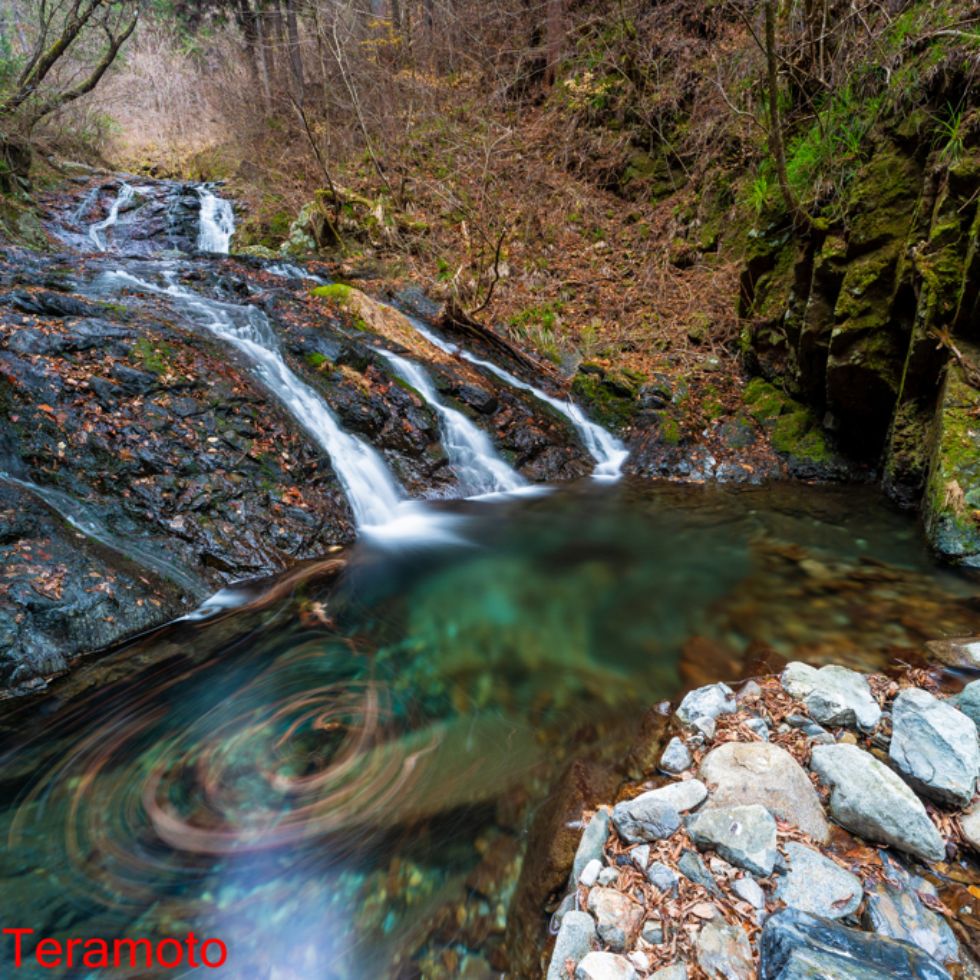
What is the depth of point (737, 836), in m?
2.00
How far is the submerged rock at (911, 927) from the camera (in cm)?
180.3
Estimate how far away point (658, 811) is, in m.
2.18
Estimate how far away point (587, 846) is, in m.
2.18
